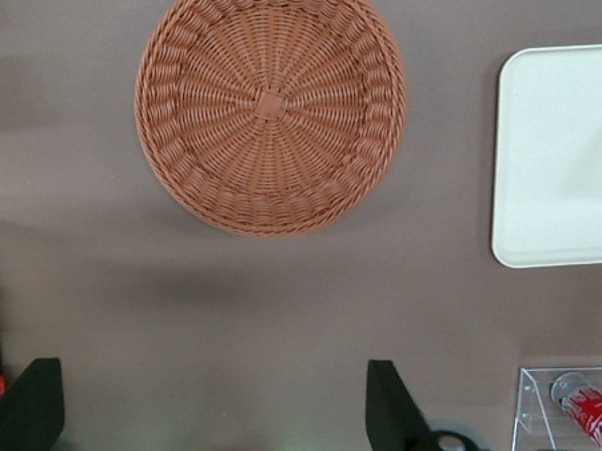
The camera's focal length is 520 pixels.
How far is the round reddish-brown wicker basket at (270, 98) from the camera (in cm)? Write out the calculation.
Real span ≈ 29.2 cm
Edges: (174, 196), (367, 3)
Span in pixels = sqrt((367 - 174)^2 + (196 - 3)^2) = 273 px
Depth = focal length * real span / span in pixels = 520 * 29.2 / 273 = 55.6 cm
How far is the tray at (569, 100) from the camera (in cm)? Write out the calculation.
Real span ≈ 26.6 cm
Edges: (586, 46), (586, 263)
Span in pixels = 263 - 46 = 217 px
Depth = focal length * real span / span in pixels = 520 * 26.6 / 217 = 63.7 cm
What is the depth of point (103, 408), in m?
0.709
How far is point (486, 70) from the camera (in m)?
0.599
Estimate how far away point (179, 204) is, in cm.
64.1
